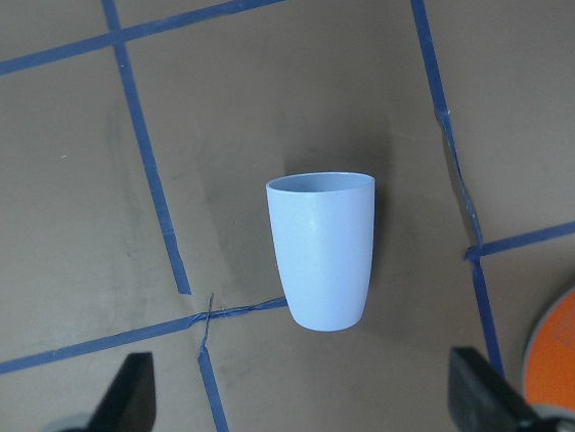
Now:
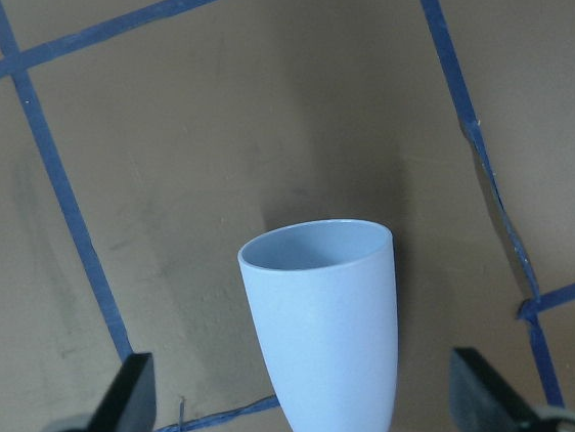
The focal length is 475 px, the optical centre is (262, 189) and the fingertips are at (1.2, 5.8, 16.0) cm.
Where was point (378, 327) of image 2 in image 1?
[358, 238]
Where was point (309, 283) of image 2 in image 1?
[314, 201]
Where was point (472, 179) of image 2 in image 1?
[439, 153]
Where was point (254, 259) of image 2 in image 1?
[277, 187]
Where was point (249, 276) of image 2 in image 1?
[273, 196]
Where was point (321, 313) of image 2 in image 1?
[321, 222]
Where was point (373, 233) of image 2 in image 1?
[362, 178]
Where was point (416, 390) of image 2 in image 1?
[385, 304]
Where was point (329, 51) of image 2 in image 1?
[345, 50]
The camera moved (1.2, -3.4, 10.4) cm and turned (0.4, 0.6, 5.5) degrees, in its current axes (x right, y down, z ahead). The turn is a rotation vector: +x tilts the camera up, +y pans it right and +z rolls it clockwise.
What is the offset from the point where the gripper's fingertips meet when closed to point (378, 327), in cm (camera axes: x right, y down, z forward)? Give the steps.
Same point in image 1: (358, 238)
Lens distortion: small
With the camera's turn undone = (358, 238) rotated by (-0.4, -0.6, -5.5) degrees = (357, 232)
Parallax in y = 232 − 327 = -95 px
Pixels from centre = 232 − 189 = 43 px
Depth = (focal length × move down − pixels from centre × move ahead) / parallax = (475 × (-3.4) − 43 × 10.4) / (-95) = (-1615 − 447.2) / (-95) = -2062.2 / (-95) = 21.7 cm
Right of the camera = (x − centre x) × depth / focal length = (378 − 262) × 21.7 / 475 = 5.3 cm
Down from the camera = (y − centre y) × depth / focal length = (327 − 189) × 21.7 / 475 = 6.3 cm
Offset = (right, down, depth) − fingertips = (5.3, 6.3, 21.7) − (1.2, 5.8, 16.0) = (4.1, 0.5, 5.7) cm
Between the fingers? no
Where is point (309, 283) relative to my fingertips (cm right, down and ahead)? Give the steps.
Same point in image 1: (314, 201)
Lens distortion: small
With the camera's turn undone = (314, 201) rotated by (-0.4, -0.6, -5.5) degrees = (310, 200)
Parallax in y = 200 − 283 = -83 px
Pixels from centre = 200 − 189 = 11 px
Depth = (focal length × move down − pixels from centre × move ahead) / parallax = (475 × (-3.4) − 11 × 10.4) / (-83) = (-1615 − 114.4) / (-83) = -1729.4 / (-83) = 20.8 cm
Right of the camera = (x − centre x) × depth / focal length = (309 − 262) × 20.8 / 475 = 2.1 cm
Down from the camera = (y − centre y) × depth / focal length = (283 − 189) × 20.8 / 475 = 4.1 cm
Offset = (right, down, depth) − fingertips = (2.1, 4.1, 20.8) − (1.2, 5.8, 16.0) = (0.9, -1.7, 4.8) cm
Between the fingers? no
